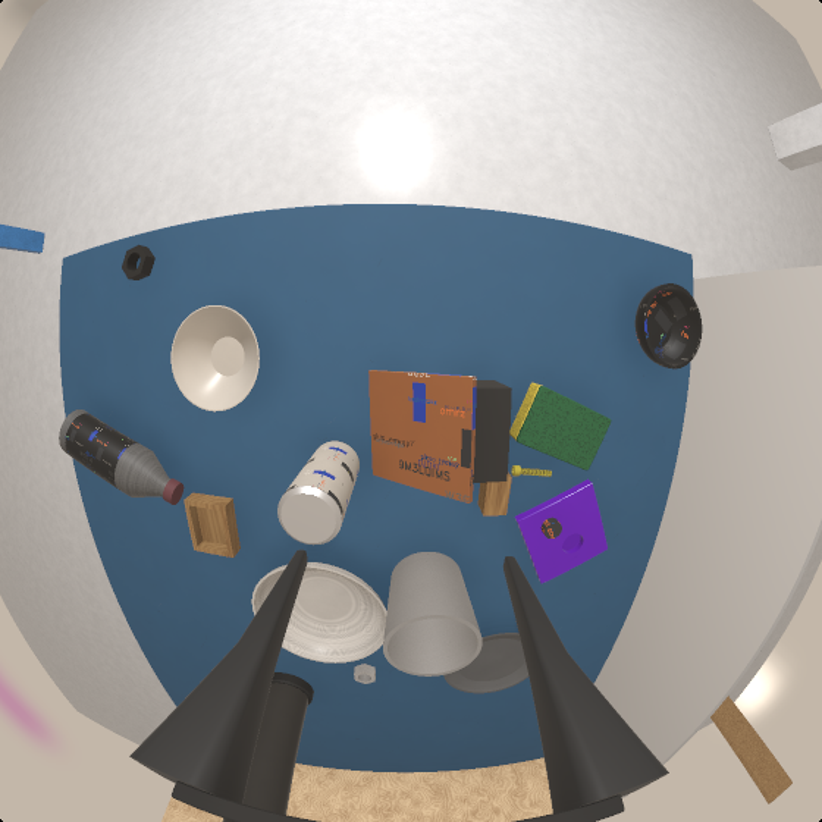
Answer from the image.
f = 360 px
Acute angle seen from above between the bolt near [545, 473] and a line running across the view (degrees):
7
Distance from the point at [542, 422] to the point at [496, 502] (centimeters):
10
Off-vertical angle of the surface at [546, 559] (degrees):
90
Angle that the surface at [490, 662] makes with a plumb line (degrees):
90
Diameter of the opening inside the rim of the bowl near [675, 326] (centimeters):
9
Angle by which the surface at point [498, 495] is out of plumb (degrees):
90
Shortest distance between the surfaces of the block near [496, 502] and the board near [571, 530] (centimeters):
3
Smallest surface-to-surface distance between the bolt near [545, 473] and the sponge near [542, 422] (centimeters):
2
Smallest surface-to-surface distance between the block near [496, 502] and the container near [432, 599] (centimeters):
8
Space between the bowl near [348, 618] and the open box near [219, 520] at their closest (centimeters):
5
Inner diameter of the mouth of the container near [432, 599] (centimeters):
9
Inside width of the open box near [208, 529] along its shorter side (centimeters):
5
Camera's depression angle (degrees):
79
